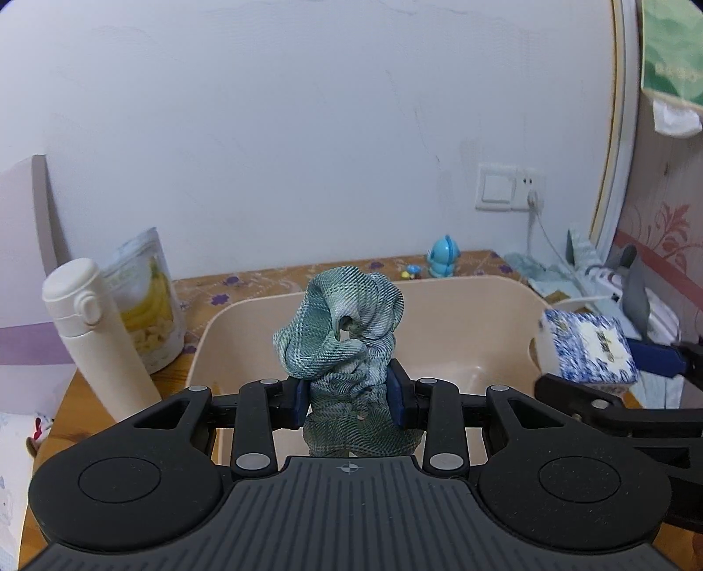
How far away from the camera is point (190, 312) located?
0.451 m

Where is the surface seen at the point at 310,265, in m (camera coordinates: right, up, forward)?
(-0.069, 0.041, 0.572)

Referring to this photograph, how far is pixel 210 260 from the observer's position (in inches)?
20.91

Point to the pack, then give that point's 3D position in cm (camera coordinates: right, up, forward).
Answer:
[587, 348], at (12.7, -3.2, 14.1)

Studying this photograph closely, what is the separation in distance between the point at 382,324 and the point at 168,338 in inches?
13.05

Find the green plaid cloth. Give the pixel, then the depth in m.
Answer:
(340, 327), 0.124 m

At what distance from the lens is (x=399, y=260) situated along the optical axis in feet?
1.914

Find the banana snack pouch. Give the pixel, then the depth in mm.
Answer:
[145, 302], 325 mm

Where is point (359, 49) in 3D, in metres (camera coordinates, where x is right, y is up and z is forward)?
(0.013, 0.358, 0.397)

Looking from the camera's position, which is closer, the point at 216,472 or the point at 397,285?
the point at 216,472

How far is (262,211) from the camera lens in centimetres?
50.8

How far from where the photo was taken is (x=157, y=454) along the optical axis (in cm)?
5.6

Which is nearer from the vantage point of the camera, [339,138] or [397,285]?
[397,285]

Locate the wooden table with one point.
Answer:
(75, 404)

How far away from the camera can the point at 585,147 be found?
548 mm

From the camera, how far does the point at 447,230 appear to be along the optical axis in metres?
0.594

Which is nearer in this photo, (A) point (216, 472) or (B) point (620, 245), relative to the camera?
(A) point (216, 472)

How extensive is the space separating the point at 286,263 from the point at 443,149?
1.105 ft

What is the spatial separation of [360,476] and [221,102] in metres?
0.502

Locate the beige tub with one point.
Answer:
(462, 307)

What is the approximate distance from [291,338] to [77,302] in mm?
200

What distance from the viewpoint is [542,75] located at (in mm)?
449
